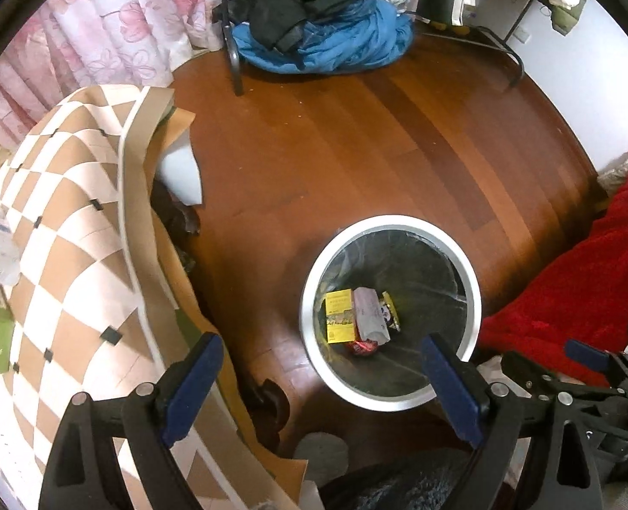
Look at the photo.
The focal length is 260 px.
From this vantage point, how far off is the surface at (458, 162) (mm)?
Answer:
672 mm
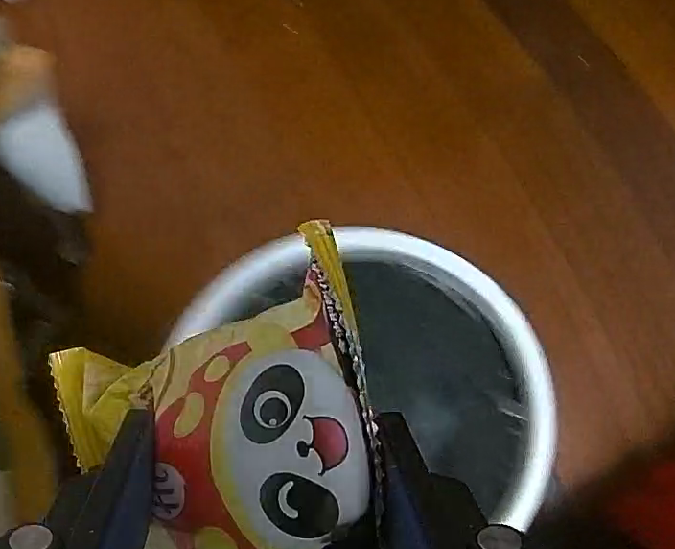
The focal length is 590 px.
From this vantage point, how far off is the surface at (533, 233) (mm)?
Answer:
643 mm
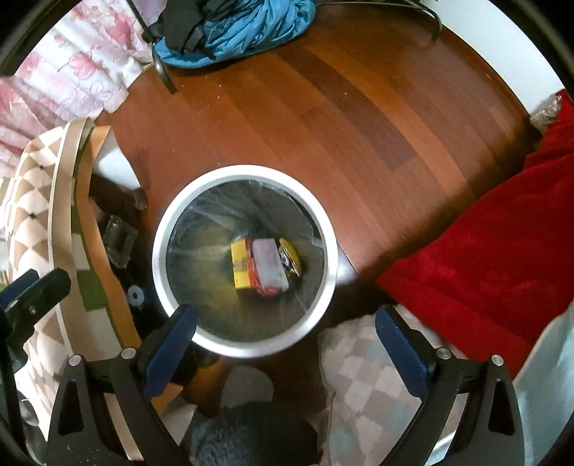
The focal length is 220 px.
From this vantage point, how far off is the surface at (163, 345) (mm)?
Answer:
73 mm
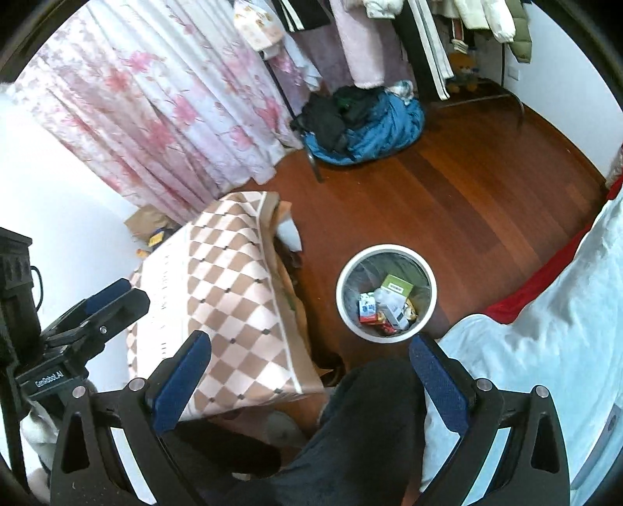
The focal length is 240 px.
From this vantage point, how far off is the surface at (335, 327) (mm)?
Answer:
821 mm
